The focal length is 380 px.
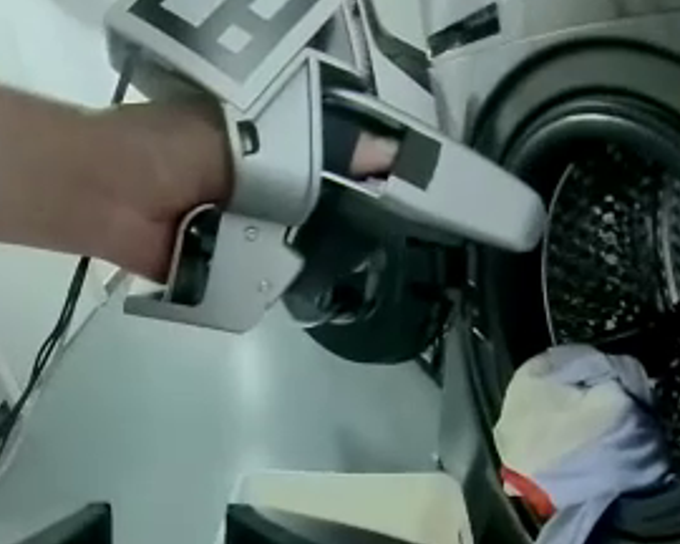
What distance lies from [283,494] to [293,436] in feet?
0.979

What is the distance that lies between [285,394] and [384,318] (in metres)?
0.540

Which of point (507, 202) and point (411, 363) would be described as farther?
point (411, 363)

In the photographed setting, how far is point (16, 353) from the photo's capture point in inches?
39.82

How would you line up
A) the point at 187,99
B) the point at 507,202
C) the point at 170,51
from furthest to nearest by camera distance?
the point at 507,202, the point at 187,99, the point at 170,51

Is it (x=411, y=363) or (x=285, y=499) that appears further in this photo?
(x=411, y=363)

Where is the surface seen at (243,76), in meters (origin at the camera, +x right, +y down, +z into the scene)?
(-0.027, -0.065, 0.120)

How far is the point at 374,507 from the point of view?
61.1cm

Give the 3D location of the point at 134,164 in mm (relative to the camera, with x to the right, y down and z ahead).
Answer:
(-75, -45, 132)

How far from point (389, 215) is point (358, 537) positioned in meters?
0.121

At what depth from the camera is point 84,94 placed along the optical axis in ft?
7.400

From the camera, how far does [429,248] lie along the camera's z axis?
565 millimetres

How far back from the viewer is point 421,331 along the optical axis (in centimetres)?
62.5

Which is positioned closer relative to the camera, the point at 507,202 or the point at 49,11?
the point at 507,202

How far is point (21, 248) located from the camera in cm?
118.2

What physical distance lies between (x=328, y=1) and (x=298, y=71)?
0.098ft

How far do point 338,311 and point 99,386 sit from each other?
1.012 metres

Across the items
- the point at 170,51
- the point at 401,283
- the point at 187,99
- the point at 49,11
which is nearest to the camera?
the point at 170,51

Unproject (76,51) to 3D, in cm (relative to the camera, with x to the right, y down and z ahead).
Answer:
(-177.8, -179.2, 225.4)

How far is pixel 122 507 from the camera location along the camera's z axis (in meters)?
0.660

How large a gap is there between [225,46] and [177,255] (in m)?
0.080

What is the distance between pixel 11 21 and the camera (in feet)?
4.520

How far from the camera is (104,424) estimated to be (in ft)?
3.047
